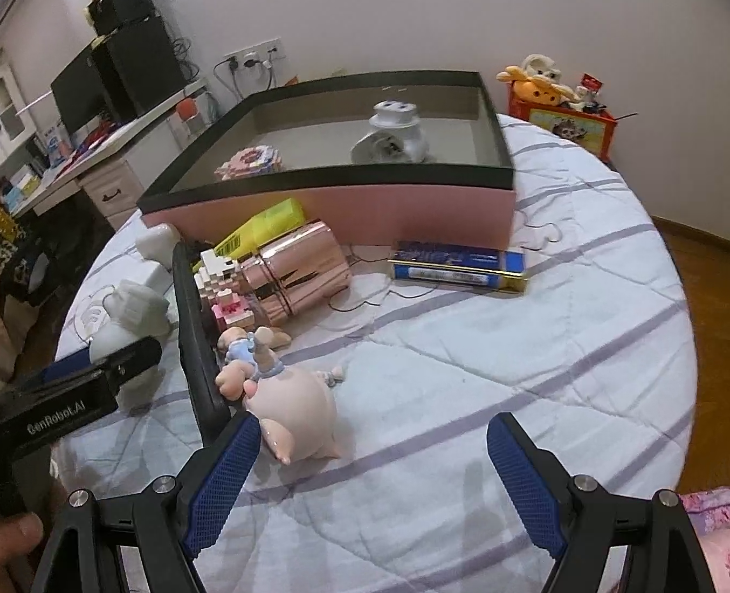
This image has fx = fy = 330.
Relative to the camera, is the white fan-like gadget at (392, 137) nearer than the pink box at (346, 205)? (yes/no)

No

What's the depth to the point at (129, 484)? (Unit: cm)

13.4

Estimate the distance between the camera and the bed at (486, 347). (Unit: cm)

15.7

Depth-wise, which is further back, the yellow packet at (268, 223) or the pink pig figurine at (297, 407)?

yellow packet

Depth estimate for the rose-gold cylinder at (297, 277), please. (Unit: cm)

16.9

How far does the camera sit from the point at (128, 119)? (Unit: cm)

84.2

Roughly how far is the bed at (486, 347) from the white fan-like gadget at (392, 137) in the actual scene? (Unit: cm)

17.4

